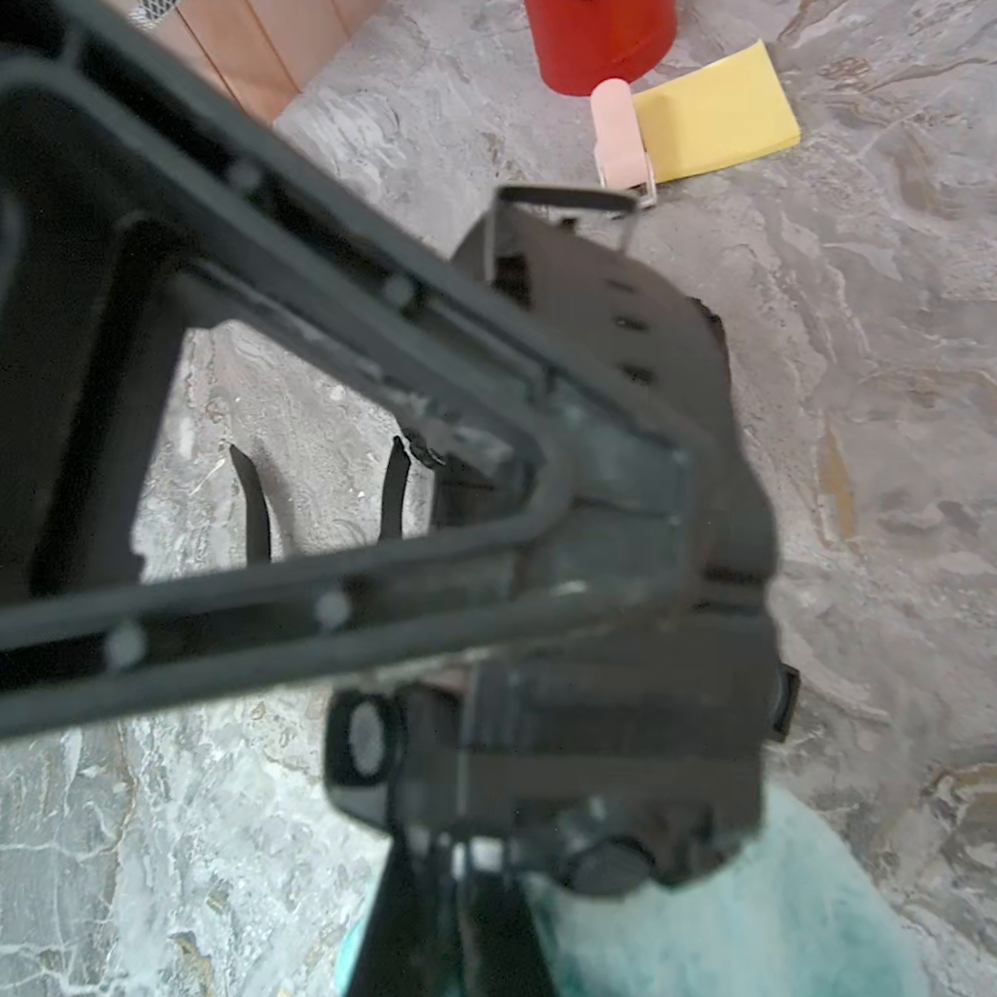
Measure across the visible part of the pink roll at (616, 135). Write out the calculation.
Actual span ≈ 6.3 cm
Edges: (602, 82), (630, 189)
Span in the image = √((630 − 602)² + (189 − 82)²) = 111 px
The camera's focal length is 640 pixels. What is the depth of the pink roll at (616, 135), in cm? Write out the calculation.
Depth = focal length × actual span ÷ span in the image = 640 × 6.3 ÷ 111 = 36.3 cm
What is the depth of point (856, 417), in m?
0.276
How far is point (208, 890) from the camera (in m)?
0.293
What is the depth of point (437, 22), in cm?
53.5
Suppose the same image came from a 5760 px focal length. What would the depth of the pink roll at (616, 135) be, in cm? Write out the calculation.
Depth = focal length × actual span ÷ span in the image = 5760 × 6.3 ÷ 111 = 326.9 cm
